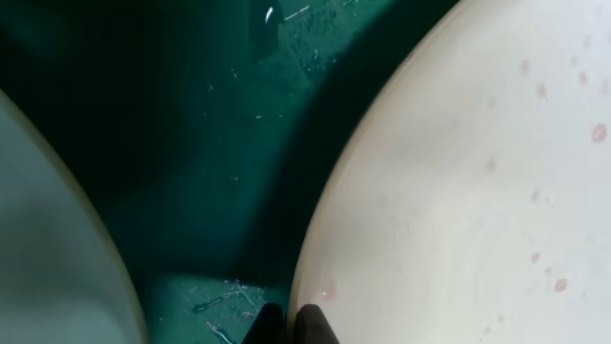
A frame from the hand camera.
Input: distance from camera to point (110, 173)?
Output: 90 mm.
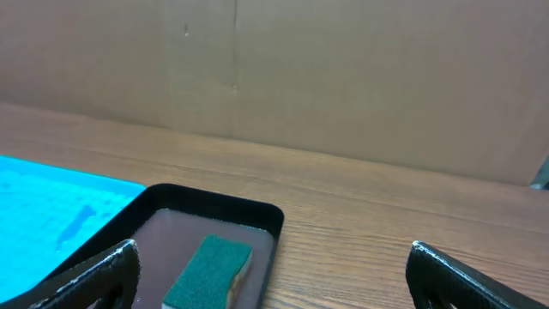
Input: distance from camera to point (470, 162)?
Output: 596 mm.
